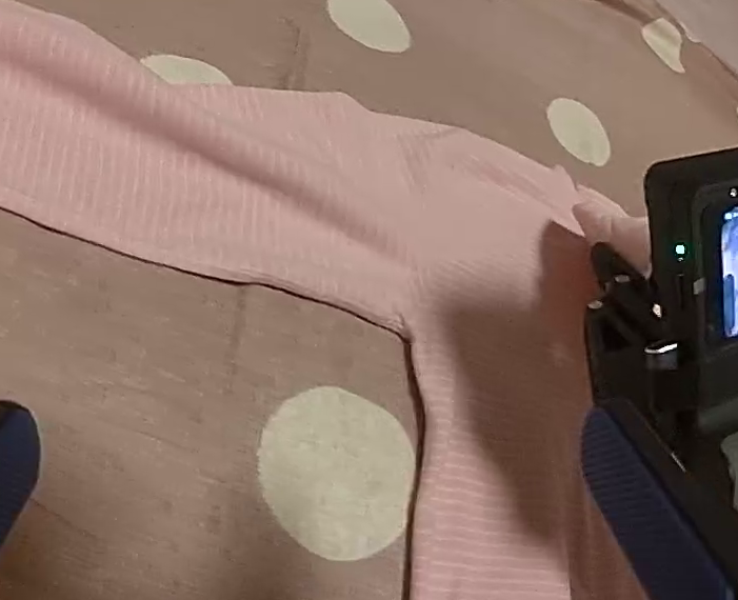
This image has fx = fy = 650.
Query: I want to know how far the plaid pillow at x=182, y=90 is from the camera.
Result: There isn't a plaid pillow in this view.
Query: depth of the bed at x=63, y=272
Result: The distance between the lens and the bed at x=63, y=272 is 8.9 inches.
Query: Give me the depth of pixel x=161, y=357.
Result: From where the picture was taken, pixel x=161, y=357 is about 9.2 inches away.
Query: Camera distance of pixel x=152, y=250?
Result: The distance between the lens and pixel x=152, y=250 is 9.9 inches.
